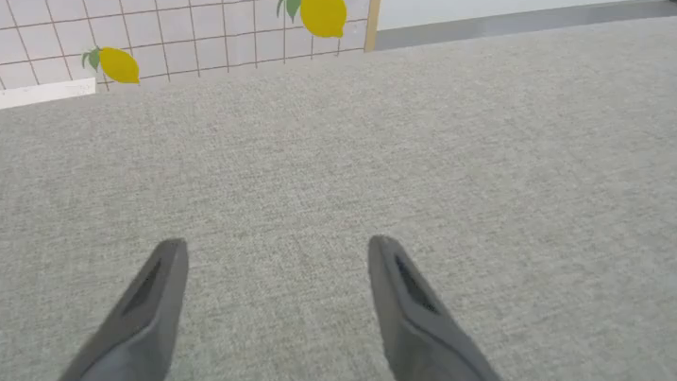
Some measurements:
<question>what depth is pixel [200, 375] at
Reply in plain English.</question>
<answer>Approximately 11.0 centimeters.</answer>
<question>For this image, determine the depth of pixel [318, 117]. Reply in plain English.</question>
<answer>Roughly 21.5 centimeters from the viewpoint.</answer>
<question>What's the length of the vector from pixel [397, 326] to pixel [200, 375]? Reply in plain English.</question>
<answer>5.5 centimeters</answer>
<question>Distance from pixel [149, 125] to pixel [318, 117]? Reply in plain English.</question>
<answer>Roughly 7.8 centimeters in a straight line.</answer>
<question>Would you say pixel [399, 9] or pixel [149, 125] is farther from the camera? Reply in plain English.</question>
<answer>Probably pixel [399, 9].</answer>
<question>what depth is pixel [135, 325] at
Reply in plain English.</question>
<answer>Pixel [135, 325] sits about 7.5 centimeters away.</answer>
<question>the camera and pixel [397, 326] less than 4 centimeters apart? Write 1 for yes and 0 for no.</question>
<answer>0</answer>
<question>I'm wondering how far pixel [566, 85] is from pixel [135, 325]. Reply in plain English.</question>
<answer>It comes to 24.6 centimeters.</answer>
